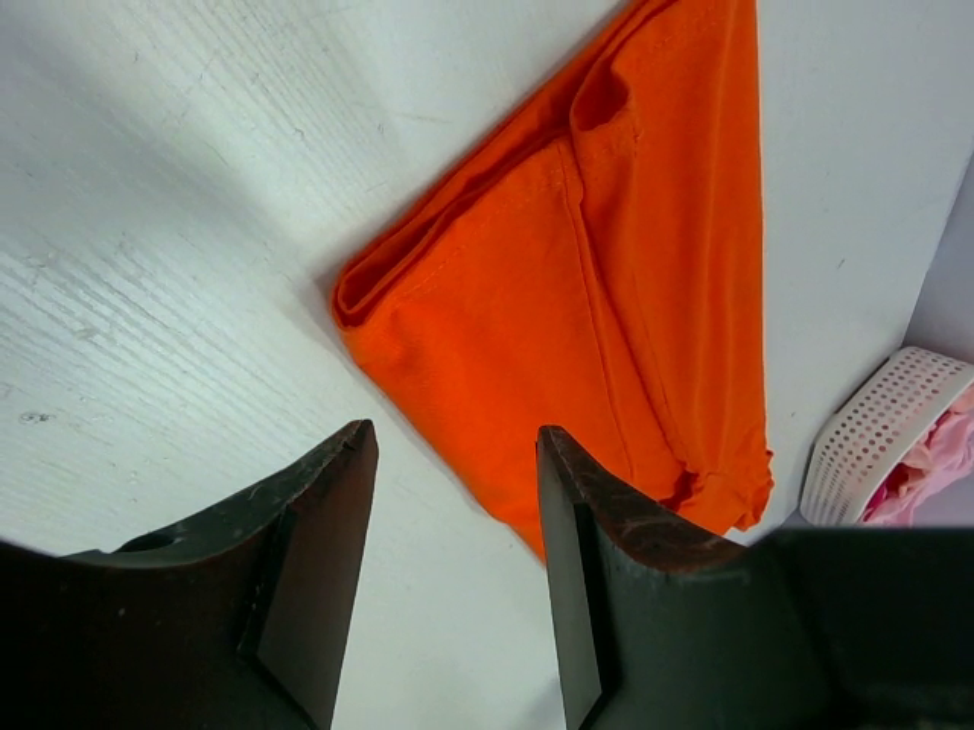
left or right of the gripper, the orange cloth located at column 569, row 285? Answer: Right
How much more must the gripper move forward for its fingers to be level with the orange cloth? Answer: ~116 mm
